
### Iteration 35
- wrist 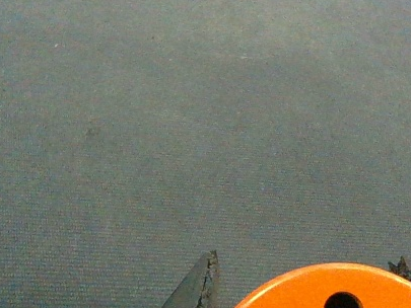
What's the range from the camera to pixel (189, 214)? It's roughly 10.9 inches from the lens.
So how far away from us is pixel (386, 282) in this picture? 2.5 inches.

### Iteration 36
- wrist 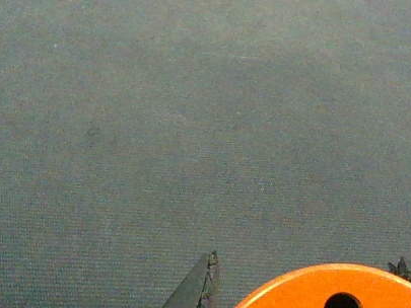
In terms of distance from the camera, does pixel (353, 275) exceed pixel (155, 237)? No
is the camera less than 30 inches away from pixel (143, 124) Yes
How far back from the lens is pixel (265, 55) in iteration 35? About 15.9 inches from the camera.
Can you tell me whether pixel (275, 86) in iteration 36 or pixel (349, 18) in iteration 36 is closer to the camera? Looks like pixel (275, 86) in iteration 36.
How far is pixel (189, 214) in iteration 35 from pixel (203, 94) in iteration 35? That's roughly 4.8 inches.
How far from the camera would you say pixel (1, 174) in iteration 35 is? Roughly 11.4 inches from the viewpoint.
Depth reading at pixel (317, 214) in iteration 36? Depth: 11.1 inches.
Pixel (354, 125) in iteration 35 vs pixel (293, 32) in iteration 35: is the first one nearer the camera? Yes
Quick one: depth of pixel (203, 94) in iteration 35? It's 14.0 inches away.
